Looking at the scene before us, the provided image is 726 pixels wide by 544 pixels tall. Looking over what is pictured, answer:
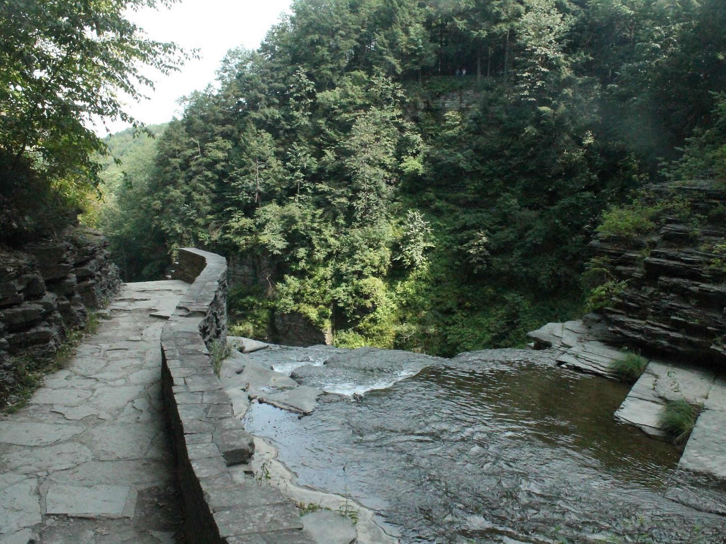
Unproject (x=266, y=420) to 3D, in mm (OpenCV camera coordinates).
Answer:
(-998, 1535, 4866)

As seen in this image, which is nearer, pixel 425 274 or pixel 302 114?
pixel 425 274

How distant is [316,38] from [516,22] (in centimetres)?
947

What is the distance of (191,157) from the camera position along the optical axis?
23620mm

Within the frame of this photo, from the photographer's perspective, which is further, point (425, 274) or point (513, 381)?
point (425, 274)

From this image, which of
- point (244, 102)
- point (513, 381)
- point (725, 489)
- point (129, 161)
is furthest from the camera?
point (129, 161)

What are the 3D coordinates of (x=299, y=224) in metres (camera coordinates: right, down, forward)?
(-2.50, -1.89, 18.66)

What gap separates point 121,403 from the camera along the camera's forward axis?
176 inches

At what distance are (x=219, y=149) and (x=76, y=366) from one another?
65.1ft

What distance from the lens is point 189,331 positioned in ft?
16.8

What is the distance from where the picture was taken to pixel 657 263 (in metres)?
7.08

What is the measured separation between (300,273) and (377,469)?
1532cm

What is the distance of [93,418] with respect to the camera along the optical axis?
4164mm

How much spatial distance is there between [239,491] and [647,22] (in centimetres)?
1925

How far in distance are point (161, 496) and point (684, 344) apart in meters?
6.44

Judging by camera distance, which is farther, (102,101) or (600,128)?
(600,128)

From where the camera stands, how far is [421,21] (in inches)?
924

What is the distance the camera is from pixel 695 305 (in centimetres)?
638

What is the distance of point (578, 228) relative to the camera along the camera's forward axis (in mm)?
14705

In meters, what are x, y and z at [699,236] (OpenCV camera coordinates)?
(5.20, -0.55, 7.12)

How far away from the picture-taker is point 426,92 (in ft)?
75.2

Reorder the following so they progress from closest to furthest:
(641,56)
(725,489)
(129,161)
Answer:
(725,489) → (641,56) → (129,161)

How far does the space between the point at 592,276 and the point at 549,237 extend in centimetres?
656
